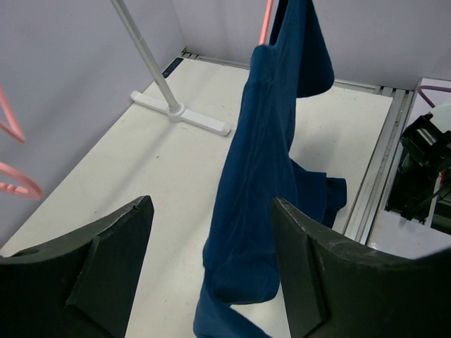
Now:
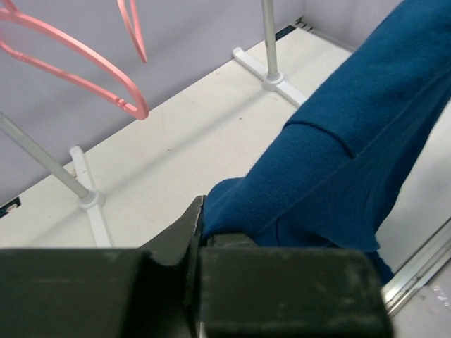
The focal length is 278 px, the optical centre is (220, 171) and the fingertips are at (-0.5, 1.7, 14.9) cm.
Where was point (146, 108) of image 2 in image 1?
[37, 187]
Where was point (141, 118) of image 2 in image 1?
[37, 197]
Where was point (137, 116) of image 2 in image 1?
[31, 197]
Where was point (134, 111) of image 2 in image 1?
[26, 193]
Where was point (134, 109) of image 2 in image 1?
[25, 191]
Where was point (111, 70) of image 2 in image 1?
out of view
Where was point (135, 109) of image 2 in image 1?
[26, 191]
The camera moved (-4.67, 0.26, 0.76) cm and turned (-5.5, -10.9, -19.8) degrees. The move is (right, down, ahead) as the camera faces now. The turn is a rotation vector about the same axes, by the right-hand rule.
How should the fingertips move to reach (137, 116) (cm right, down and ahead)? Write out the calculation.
Same point in image 1: (31, 197)
Lens distortion: small, but the parallax is too slight for a reliable depth
Depth by eye ≈ 37.0 cm
Right of the camera = (x - centre x) * depth / focal length = (137 - 220) * 37.0 / 278 = -11.0 cm
Down from the camera = (y - centre y) * depth / focal length = (116 - 171) * 37.0 / 278 = -7.3 cm
From the fingertips = (right, down, depth) - fingertips = (-11.0, -7.3, 37.0) - (-0.5, 1.7, 14.9) = (-10.5, -9.0, 22.1) cm
Between the fingers? no
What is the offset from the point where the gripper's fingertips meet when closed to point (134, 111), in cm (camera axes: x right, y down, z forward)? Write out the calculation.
Same point in image 1: (26, 193)
Lens distortion: small
Corrected for the turn = (26, 193) rotated by (5.5, 10.9, 19.8) degrees = (102, 114)
Shift in x = 102 - 134 = -32 px
Pixels from centre = 102 - 220 = -118 px
Depth = (focal length * move right - pixels from centre * move ahead) / shift = (278 * (-4.67) - (-118) * 0.76) / (-32) = (-1298.26 - (-89.68)) / (-32) = -1208.58 / (-32) = 37.8 cm
Right of the camera = (x - centre x) * depth / focal length = (134 - 220) * 37.8 / 278 = -11.7 cm
Down from the camera = (y - centre y) * depth / focal length = (111 - 171) * 37.8 / 278 = -8.2 cm
From the fingertips = (right, down, depth) - fingertips = (-11.7, -8.2, 37.8) - (-0.5, 1.7, 14.9) = (-11.2, -9.9, 22.9) cm
Between the fingers? no
